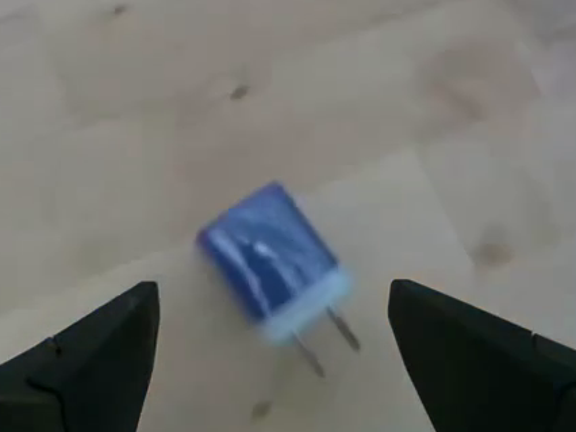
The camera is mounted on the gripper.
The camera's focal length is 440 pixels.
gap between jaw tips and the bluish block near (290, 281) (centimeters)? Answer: 0.6 cm, roughly.
